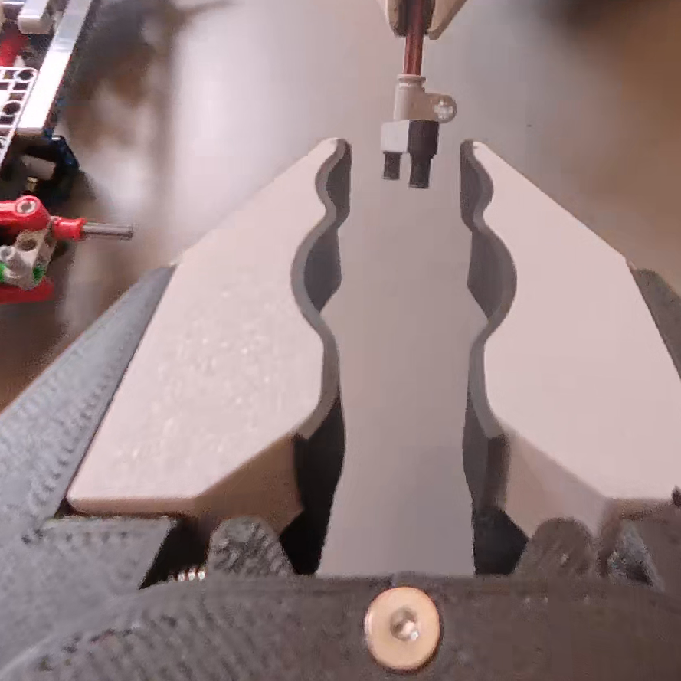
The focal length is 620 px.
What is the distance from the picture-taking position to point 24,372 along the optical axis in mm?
230

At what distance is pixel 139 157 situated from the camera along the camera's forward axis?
251 millimetres

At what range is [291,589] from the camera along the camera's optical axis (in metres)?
0.059

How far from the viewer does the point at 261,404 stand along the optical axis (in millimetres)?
78

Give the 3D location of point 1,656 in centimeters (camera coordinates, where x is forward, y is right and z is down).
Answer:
(6.2, -2.7, 2.5)

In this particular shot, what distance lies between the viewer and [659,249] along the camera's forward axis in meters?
0.193

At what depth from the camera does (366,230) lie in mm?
219

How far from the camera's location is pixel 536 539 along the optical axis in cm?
6.4

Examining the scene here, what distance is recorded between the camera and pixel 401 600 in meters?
0.058

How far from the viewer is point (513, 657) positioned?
0.177ft
